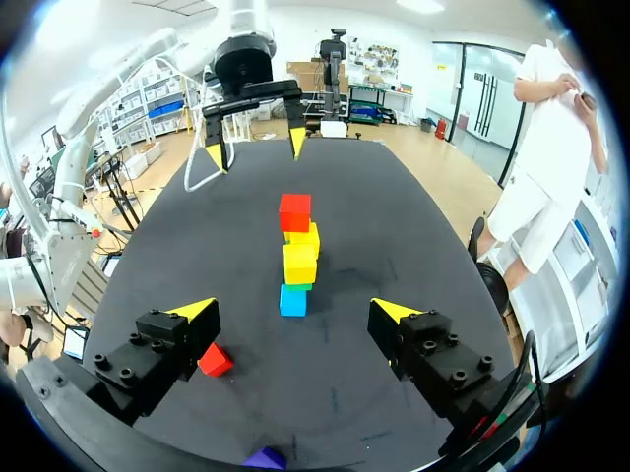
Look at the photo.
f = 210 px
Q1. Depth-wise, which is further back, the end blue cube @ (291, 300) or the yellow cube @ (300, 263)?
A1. the end blue cube

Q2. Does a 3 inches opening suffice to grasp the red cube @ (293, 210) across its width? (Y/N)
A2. Y

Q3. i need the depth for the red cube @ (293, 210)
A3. 8 inches

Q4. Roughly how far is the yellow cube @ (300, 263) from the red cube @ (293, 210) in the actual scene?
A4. 2 inches

